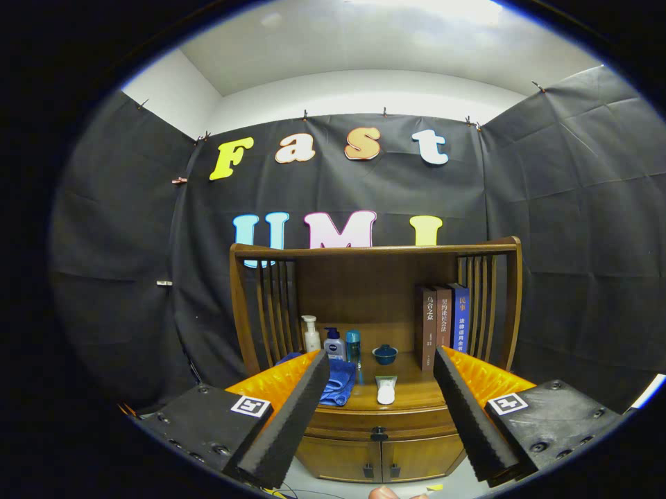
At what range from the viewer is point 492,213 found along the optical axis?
3.237 feet

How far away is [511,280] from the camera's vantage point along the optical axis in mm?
333

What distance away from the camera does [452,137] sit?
1092mm

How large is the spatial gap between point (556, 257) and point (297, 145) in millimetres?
1471

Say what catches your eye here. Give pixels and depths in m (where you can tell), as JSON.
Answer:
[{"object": "white tube", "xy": [386, 389], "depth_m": 0.414}, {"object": "small dark handle", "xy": [379, 435]}, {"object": "small blue bowl", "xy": [385, 354], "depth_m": 0.562}, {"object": "white pump bottle", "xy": [311, 335], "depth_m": 0.597}, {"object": "blue cloth", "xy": [336, 381], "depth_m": 0.408}, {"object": "teal bottle", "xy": [353, 346], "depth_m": 0.567}]

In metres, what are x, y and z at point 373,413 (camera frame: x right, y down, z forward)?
(0.058, 0.378, 0.337)

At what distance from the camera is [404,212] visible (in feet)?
3.50

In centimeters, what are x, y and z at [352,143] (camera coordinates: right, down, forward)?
(7.7, -69.1, 115.5)

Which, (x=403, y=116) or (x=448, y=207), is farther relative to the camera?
(x=403, y=116)

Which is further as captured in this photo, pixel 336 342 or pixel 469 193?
pixel 469 193

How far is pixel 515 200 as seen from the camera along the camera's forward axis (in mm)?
849

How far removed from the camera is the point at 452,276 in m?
0.65

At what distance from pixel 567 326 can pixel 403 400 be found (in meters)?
0.75

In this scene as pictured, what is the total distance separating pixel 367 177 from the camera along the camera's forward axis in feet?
3.65

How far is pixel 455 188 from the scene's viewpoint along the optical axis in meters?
1.05

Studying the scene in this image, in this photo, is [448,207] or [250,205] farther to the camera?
[250,205]

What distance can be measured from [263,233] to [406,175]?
815mm

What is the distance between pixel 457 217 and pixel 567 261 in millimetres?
617
